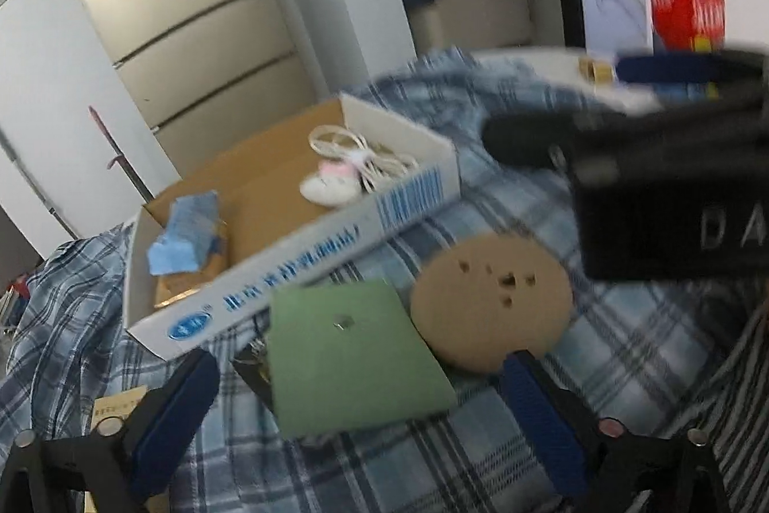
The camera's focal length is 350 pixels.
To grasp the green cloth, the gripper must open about 6.8 centimeters.
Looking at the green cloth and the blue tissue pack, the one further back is the blue tissue pack.
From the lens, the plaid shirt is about 12.1 centimeters away.
